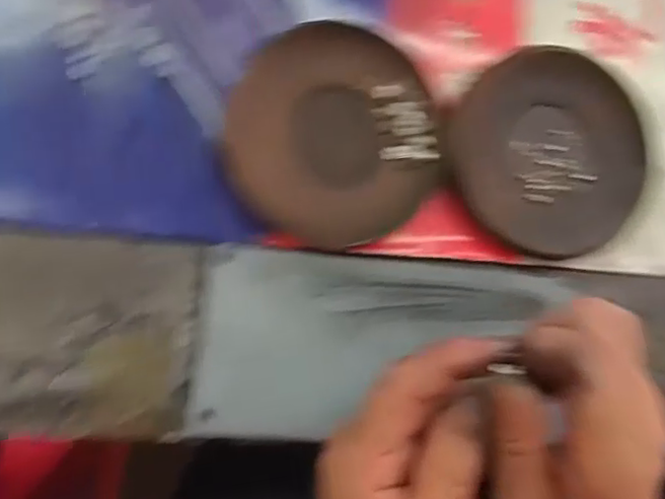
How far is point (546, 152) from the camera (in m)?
0.353
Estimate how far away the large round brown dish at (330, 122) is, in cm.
34.6
